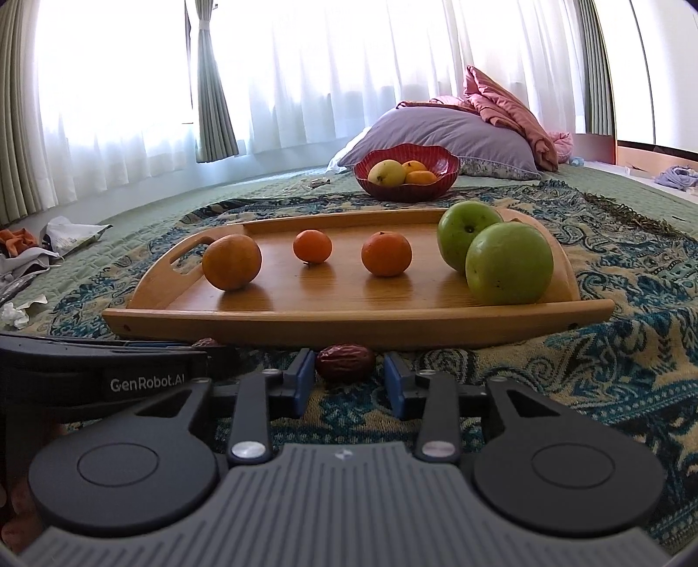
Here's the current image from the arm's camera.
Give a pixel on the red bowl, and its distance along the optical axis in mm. <407, 171>, 630 millimetres
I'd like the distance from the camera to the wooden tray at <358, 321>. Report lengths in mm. Approximately 175 millimetres
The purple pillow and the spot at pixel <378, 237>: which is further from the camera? The purple pillow
